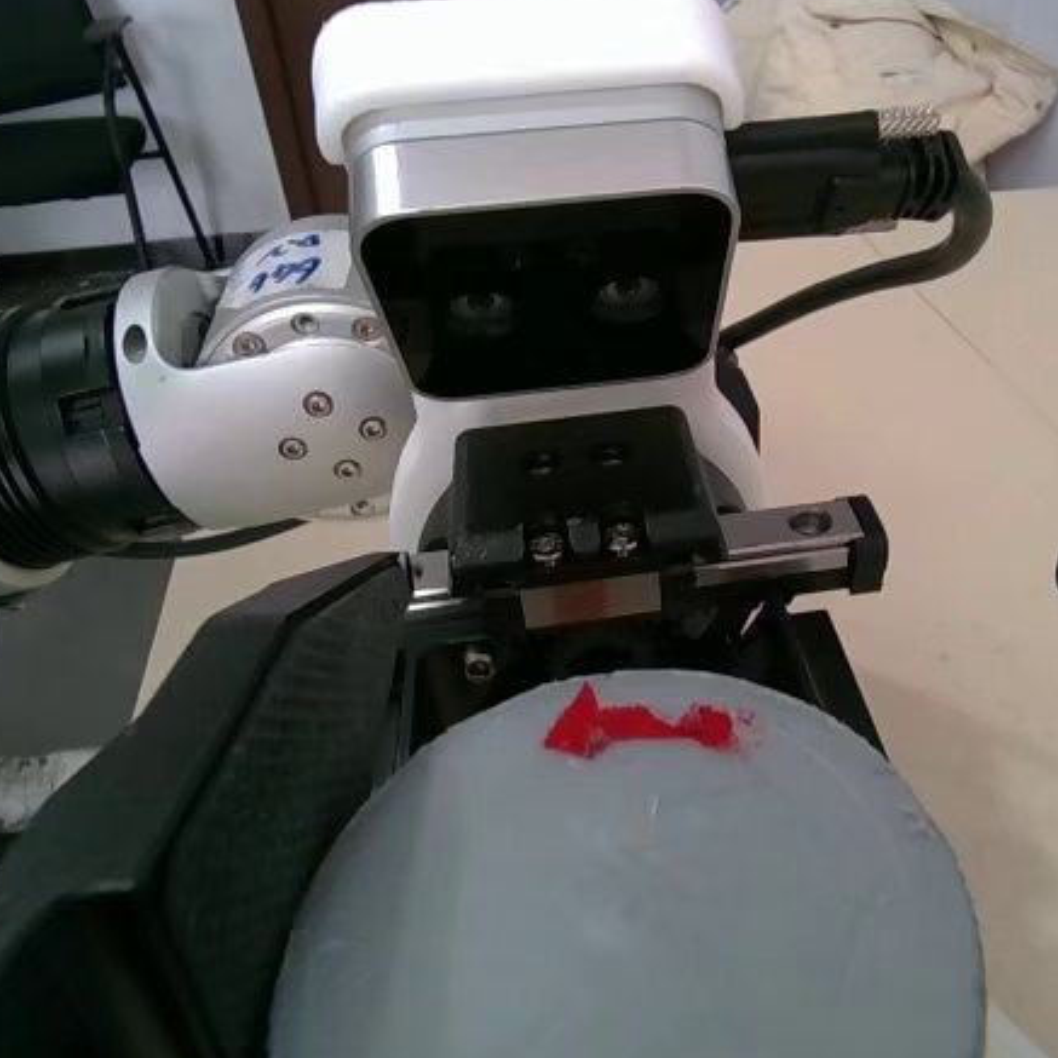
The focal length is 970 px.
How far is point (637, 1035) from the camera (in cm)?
6.0
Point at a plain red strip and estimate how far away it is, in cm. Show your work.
Pixel: (591, 727)
Edge pixels: (560, 716), (731, 747)
Size in pixels = √((731 − 560)² + (747 − 716)²) = 174 px
True size ≈ 1.4 cm
Distance = focal length × true size ÷ size in pixels = 970 × 1.4 ÷ 174 = 7.8 cm
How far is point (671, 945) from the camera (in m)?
0.064
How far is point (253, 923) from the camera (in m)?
0.064
